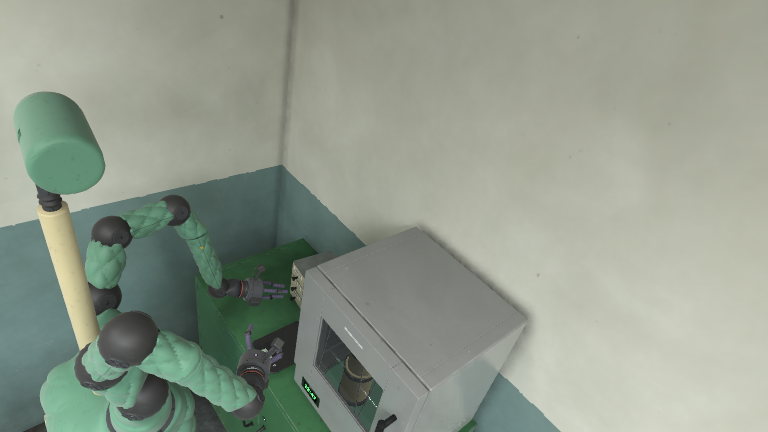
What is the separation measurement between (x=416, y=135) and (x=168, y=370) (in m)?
1.020

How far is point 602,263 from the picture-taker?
3.816ft

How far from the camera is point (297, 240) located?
2325 mm

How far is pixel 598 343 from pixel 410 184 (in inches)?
30.45

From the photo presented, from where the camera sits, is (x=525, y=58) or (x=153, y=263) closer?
(x=525, y=58)

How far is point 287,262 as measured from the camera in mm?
2185

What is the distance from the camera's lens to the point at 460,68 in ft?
4.370

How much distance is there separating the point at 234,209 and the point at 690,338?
192.4 centimetres

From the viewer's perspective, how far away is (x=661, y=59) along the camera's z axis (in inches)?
37.25

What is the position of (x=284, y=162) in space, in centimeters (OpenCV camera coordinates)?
(-49.8, -26.8, 228.8)

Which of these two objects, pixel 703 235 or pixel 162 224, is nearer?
pixel 703 235

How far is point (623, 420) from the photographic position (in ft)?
4.063

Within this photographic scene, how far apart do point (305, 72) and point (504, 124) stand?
1.006 meters

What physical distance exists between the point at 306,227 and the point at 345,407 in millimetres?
1074

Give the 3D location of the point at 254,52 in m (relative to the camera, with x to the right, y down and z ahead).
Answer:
(-0.531, -0.671, 1.877)

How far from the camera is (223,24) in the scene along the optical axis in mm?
1732

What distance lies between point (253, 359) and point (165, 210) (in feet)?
1.815

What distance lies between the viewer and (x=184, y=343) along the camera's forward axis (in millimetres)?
898

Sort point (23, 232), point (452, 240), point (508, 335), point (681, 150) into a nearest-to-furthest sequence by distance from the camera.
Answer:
1. point (681, 150)
2. point (508, 335)
3. point (452, 240)
4. point (23, 232)

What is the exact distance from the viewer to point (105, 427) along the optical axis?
118.9 cm

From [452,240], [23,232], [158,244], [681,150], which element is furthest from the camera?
[158,244]

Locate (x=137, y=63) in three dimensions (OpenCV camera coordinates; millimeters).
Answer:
(-870, -538, 1614)
